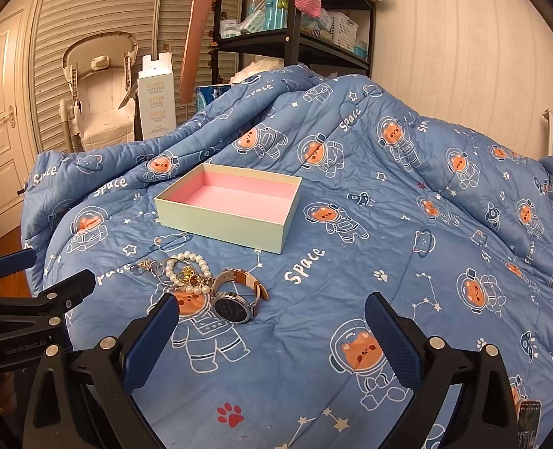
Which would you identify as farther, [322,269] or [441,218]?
[441,218]

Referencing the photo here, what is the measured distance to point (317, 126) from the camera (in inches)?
17.90

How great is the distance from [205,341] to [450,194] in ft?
1.845

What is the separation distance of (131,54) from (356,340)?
159.6 centimetres

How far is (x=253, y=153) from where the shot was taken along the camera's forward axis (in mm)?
466

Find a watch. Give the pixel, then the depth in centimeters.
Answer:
[234,308], 20.9 centimeters

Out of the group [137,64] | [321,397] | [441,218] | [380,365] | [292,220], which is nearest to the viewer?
[321,397]

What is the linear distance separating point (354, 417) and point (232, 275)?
201mm

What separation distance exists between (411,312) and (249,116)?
0.491m

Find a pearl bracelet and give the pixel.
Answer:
[189,271]

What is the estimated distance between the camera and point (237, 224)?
292 millimetres

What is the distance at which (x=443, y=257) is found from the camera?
29.9 cm

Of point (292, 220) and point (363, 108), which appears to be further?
point (363, 108)

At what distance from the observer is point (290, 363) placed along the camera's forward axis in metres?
0.181

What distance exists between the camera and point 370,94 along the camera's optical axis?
17.48 inches

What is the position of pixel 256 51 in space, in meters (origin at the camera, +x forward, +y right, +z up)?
(0.908, -0.093, 0.863)

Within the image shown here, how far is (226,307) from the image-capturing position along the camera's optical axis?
8.28 inches

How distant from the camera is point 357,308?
23.8 centimetres

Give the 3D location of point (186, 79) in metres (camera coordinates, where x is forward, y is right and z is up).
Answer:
(0.703, -0.340, 0.555)
